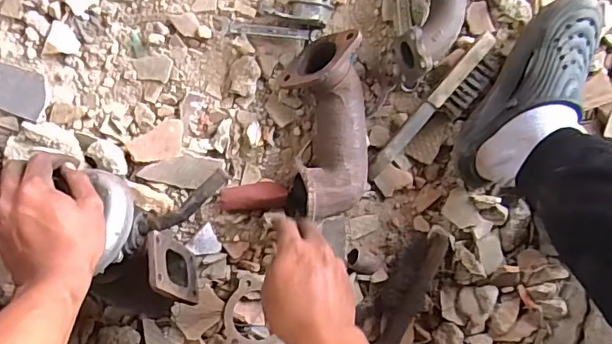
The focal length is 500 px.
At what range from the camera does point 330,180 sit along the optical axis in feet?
1.920

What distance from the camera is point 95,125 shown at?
623 mm

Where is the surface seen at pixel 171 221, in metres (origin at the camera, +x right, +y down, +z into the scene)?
(-0.142, 0.052, 0.529)

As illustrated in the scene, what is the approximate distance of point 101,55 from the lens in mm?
629

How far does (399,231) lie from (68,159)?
42.0cm

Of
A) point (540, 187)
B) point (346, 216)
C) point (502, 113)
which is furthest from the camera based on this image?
point (346, 216)

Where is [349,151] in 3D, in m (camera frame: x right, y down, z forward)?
(0.052, -0.025, 0.608)

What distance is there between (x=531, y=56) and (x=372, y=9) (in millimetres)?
208

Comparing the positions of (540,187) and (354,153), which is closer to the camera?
(540,187)

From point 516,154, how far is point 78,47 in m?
0.542

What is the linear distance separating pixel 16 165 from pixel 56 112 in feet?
0.539

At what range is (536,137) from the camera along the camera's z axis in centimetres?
56.5

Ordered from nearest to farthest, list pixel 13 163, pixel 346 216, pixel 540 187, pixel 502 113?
pixel 13 163 < pixel 540 187 < pixel 502 113 < pixel 346 216

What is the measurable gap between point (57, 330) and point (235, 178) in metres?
0.312

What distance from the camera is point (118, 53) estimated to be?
2.076 ft

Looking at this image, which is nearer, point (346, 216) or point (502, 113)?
point (502, 113)

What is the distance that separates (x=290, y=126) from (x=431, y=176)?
0.203 meters

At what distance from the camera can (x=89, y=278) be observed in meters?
0.435

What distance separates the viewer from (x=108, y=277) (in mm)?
527

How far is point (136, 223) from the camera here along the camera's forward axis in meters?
0.533

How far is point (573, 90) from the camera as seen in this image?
0.581 m

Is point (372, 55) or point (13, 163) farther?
point (372, 55)

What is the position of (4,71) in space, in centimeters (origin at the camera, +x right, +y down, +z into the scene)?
(-36.4, -12.1, 60.5)
